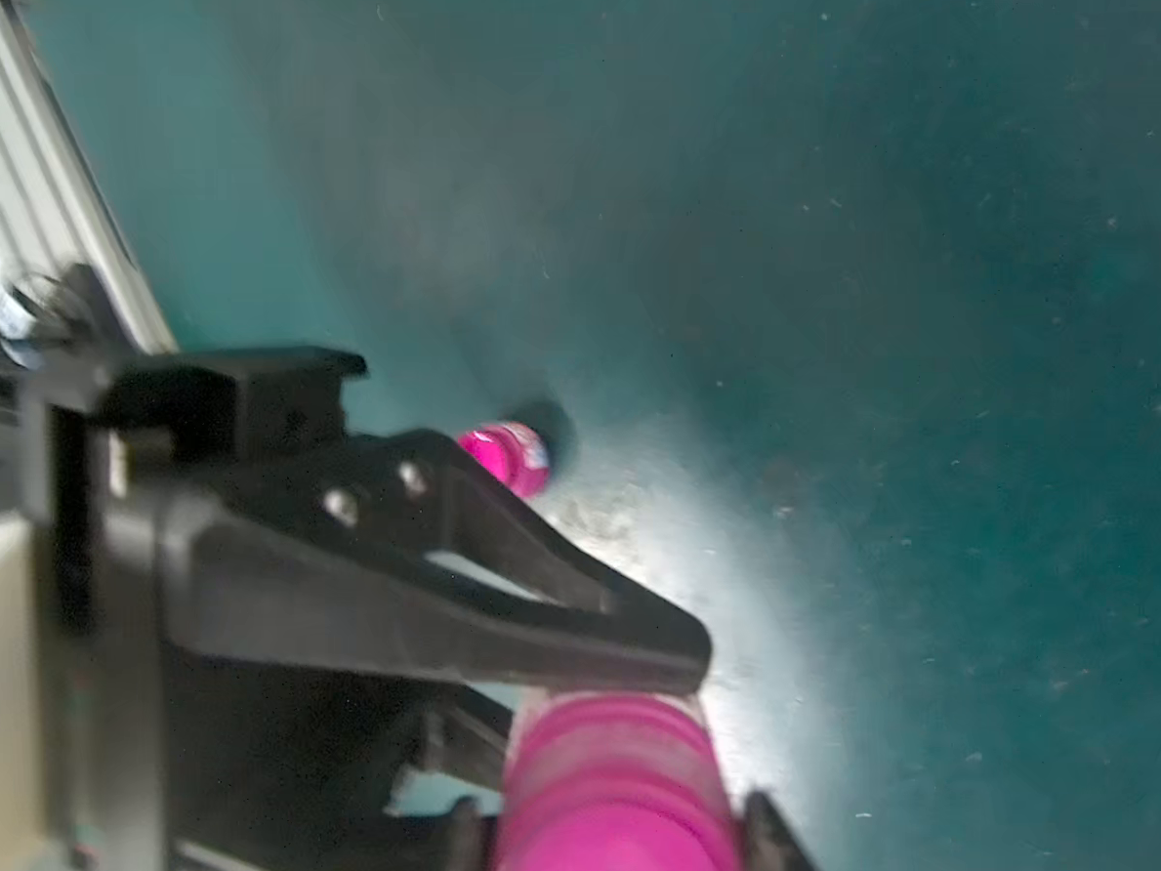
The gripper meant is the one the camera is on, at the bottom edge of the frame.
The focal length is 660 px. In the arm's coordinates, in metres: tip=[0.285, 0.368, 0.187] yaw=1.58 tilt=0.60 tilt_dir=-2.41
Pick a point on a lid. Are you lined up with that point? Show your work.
Lid: at (617, 862)
Spot straight below the gripper: (597, 834)
Offset right in the image ≈ 0.006 m
Offset up in the image ≈ 0.002 m
Image right, in the arm's axes = (cos(yaw), sin(yaw)) = (cos(1.58), sin(1.58)) = (-0.009, 1.000)
Image up, in the arm's axes = (-sin(yaw), cos(yaw)) = (-1.000, -0.009)
Move = offset right × image right + offset up × image up = 0.006 × (-0.009, 1.000) + 0.002 × (-1.000, -0.009) = (-0.002, 0.006) m
Goal = tip + move = (0.285, 0.368) + (-0.002, 0.006) = (0.283, 0.374) m
Length of the move = √((-0.002)² + 0.006²) = 0.006 m
Lined up (within 0.02 m)? 0.006 < 0.02, so yes
